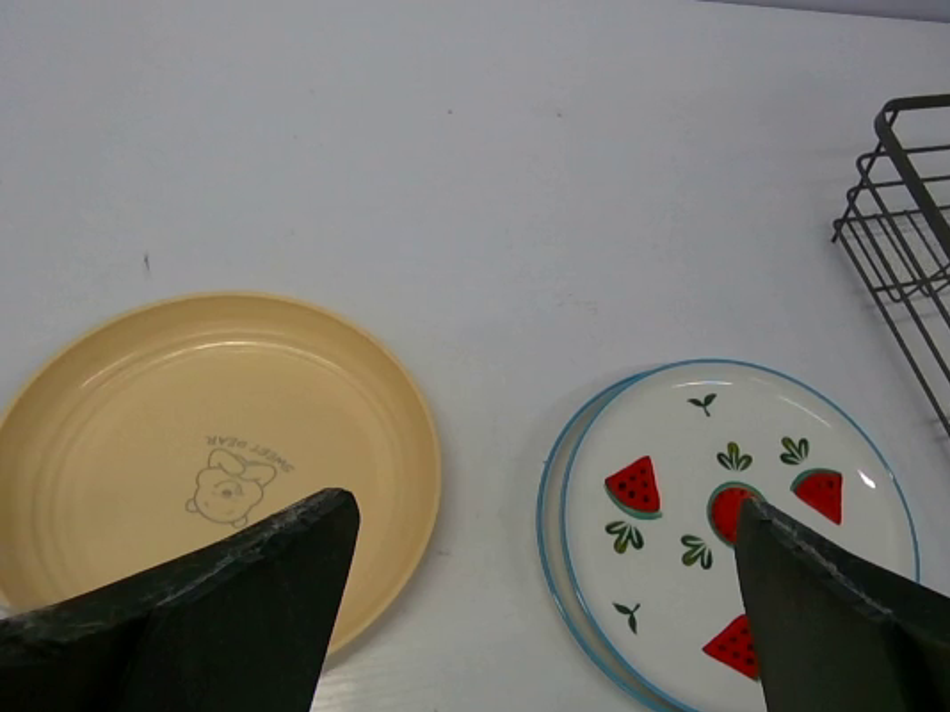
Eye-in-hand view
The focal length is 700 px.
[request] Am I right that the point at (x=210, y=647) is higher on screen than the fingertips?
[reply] No.
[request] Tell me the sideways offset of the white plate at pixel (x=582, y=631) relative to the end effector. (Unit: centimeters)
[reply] Should be 1.2 cm right.
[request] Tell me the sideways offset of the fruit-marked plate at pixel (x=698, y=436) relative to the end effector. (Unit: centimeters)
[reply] Should be 7.8 cm right.
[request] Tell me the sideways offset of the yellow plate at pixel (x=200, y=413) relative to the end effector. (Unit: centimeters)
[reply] Should be 18.1 cm left.
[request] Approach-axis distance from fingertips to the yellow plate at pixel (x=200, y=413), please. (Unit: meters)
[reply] Looks like 0.146 m.
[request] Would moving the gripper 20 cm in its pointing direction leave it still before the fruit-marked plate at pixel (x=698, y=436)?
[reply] no
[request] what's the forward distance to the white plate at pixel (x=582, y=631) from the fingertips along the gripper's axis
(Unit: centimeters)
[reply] Estimated 6.3 cm.
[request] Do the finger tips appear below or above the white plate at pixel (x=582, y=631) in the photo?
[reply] In the photo, the finger tips are above the white plate at pixel (x=582, y=631).
